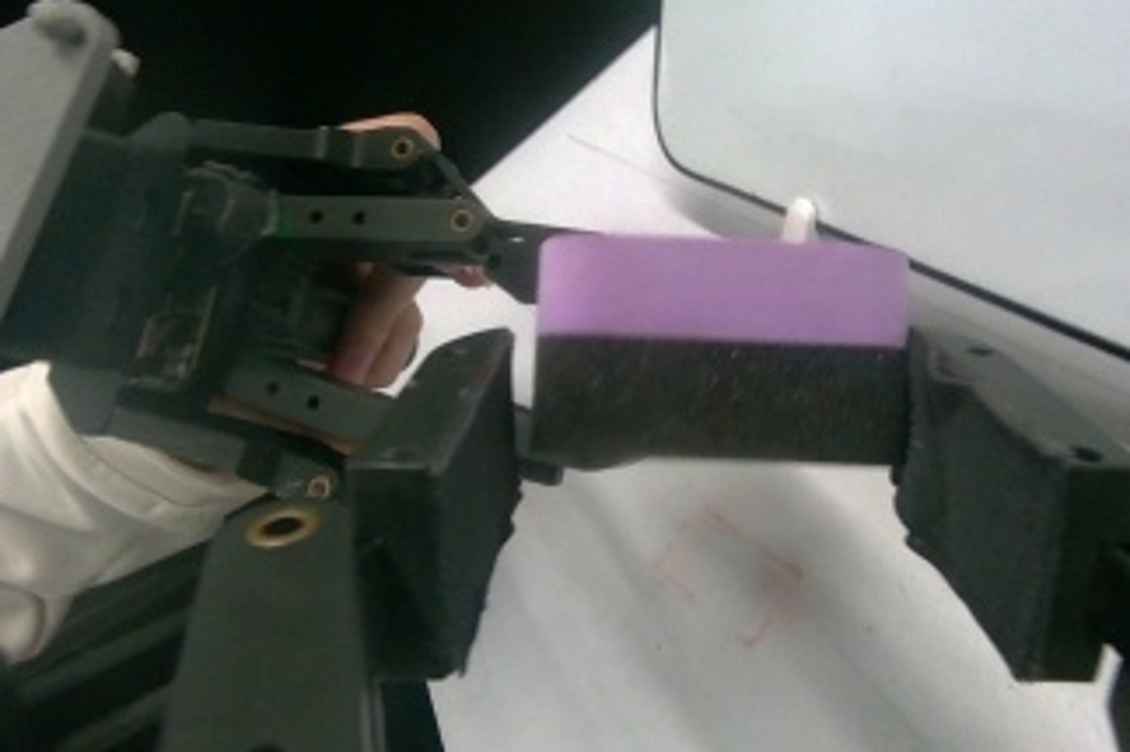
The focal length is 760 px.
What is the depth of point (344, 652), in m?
0.05
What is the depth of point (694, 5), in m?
0.30
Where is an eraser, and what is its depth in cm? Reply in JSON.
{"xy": [718, 344], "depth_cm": 9.4}
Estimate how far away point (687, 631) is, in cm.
20.8
